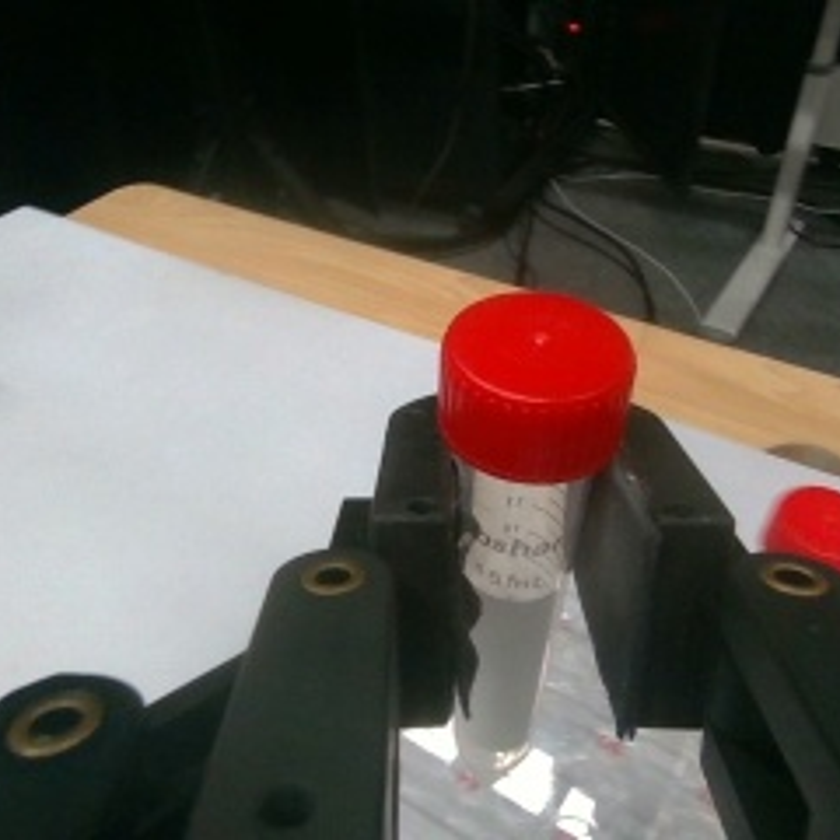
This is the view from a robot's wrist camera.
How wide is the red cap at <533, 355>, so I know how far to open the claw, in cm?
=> approx. 1.7 cm
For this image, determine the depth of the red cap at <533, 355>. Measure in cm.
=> approx. 7.1 cm
